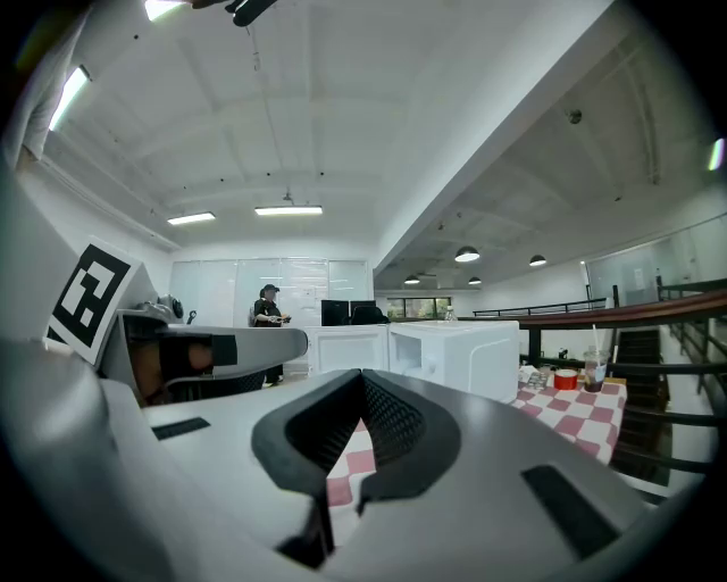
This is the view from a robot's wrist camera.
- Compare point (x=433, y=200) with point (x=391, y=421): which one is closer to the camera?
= point (x=391, y=421)
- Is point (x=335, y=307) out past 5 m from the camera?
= Nope
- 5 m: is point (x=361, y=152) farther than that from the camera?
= Nope
